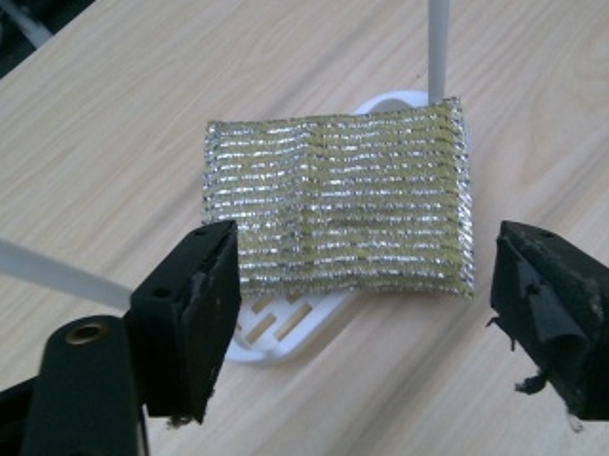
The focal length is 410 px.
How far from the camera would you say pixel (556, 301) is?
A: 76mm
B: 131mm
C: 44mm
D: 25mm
A
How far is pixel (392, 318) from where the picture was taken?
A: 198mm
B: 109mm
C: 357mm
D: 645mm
A
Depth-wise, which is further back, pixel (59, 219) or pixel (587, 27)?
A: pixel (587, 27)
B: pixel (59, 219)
B
